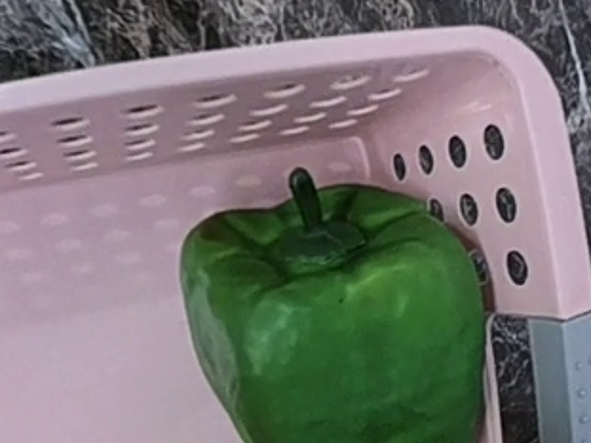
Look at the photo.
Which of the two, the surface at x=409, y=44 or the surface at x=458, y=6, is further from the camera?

surface at x=458, y=6

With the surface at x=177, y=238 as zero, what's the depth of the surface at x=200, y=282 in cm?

-3.9

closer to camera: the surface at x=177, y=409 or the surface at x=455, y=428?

surface at x=455, y=428

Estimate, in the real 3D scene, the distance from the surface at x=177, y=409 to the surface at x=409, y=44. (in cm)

12.5

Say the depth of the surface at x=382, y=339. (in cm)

13.6

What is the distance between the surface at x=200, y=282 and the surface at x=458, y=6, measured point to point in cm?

14.3

